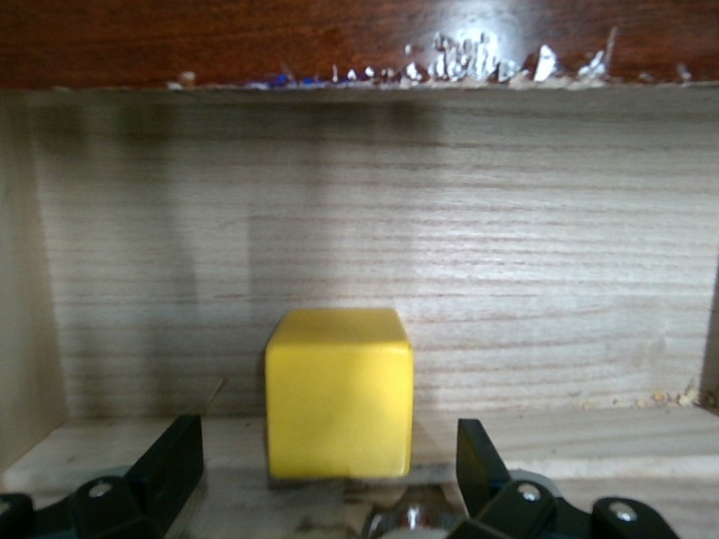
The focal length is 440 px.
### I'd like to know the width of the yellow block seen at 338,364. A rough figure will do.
approximately 5 cm

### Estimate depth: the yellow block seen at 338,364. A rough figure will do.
approximately 14 cm

